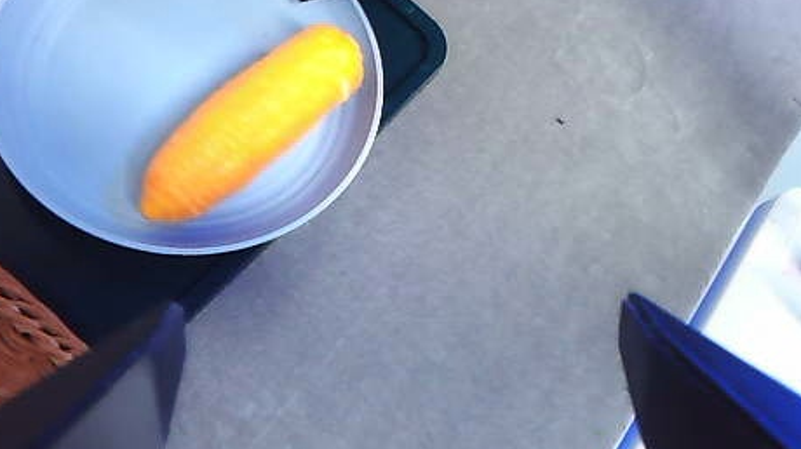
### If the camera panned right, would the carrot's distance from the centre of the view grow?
Yes

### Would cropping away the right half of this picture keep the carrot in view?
Yes

